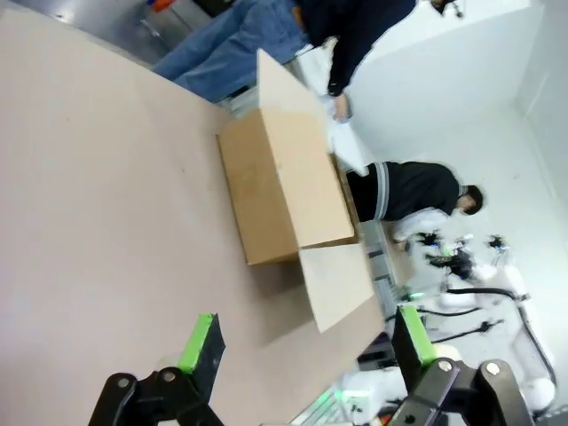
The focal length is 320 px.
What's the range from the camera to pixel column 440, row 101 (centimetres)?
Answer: 241.2
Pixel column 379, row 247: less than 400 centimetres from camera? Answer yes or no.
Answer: Yes
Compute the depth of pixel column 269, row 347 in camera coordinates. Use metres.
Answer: 0.497
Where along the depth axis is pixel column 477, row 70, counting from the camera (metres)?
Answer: 2.053
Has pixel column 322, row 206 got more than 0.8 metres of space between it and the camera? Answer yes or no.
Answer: No
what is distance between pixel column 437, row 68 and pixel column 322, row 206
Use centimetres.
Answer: 211.1
